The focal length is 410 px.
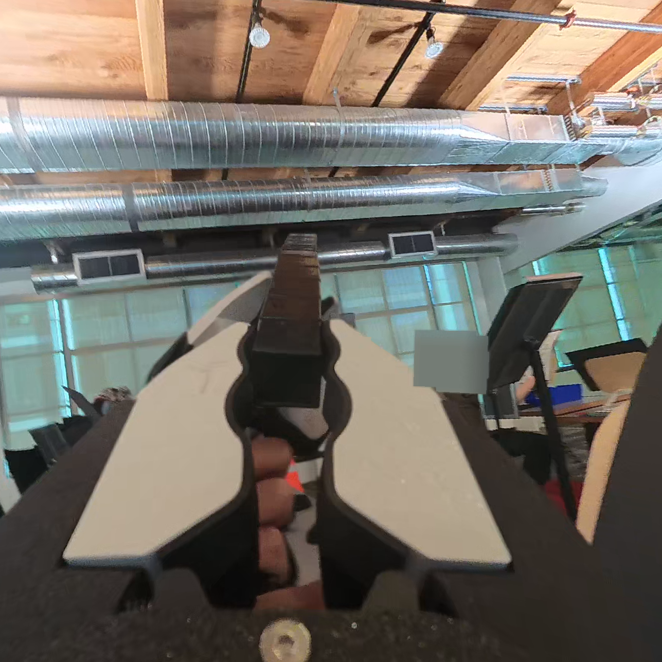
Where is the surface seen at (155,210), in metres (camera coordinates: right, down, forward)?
(-1.455, -0.965, 3.303)

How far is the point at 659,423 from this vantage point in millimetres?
335

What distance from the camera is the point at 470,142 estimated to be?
141.02 inches

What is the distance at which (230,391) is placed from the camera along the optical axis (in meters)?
0.09

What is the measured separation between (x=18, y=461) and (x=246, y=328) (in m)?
2.45

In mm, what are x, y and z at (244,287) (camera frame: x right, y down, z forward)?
(-43, -20, 196)

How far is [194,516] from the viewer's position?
0.209 ft

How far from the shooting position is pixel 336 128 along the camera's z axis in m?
3.10

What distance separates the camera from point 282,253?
197mm

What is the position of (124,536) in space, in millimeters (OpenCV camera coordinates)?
(-33, 32, 60)

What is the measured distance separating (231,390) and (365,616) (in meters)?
0.06

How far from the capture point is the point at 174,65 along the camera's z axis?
9.491 feet

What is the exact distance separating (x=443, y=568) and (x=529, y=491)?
0.078ft

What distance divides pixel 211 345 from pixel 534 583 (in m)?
0.09

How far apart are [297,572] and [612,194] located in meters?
6.15

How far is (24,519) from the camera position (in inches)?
2.38

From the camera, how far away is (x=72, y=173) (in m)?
3.60
